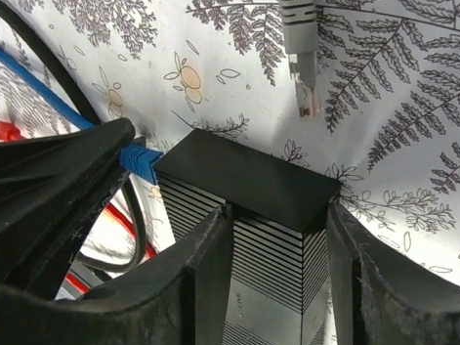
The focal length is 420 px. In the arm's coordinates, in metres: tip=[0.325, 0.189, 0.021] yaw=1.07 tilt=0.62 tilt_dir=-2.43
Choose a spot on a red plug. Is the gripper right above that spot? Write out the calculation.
Red plug: at (8, 130)
Where the gripper would land: (279, 211)
Gap right in the picture ≈ -0.235 m
Gap up in the picture ≈ -0.058 m, after correcting for the viewing angle (in raw pixels, the point is above the landing spot)
Picture right, in the arm's axes = (cos(yaw), sin(yaw)) = (cos(1.07), sin(1.07)) = (0.480, 0.877)
Picture up, in the arm's axes = (-sin(yaw), cos(yaw)) = (-0.877, 0.480)
Move = gap right × picture right + gap up × picture up = -0.235 × (0.480, 0.877) + (-0.058) × (-0.877, 0.480) = (-0.062, -0.234) m
New position = tip + move = (0.325, 0.189) + (-0.062, -0.234) = (0.263, -0.045) m
Length of the move = √((-0.062)² + (-0.234)²) = 0.242 m
Lined up (within 0.02 m)? 0.242 ≥ 0.02, so no
